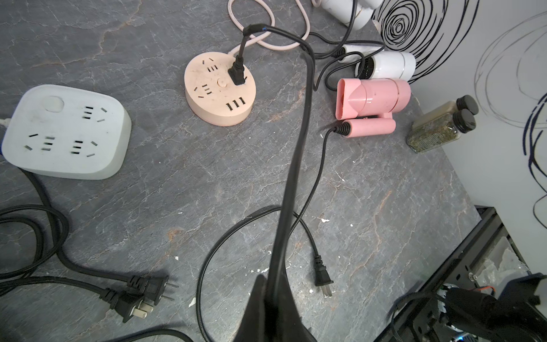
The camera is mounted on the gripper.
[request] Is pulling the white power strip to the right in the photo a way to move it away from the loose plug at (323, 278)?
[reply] no
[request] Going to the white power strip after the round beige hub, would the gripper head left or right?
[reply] left
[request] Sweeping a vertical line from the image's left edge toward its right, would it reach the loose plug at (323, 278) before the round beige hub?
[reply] no
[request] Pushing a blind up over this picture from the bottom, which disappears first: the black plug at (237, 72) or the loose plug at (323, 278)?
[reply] the loose plug
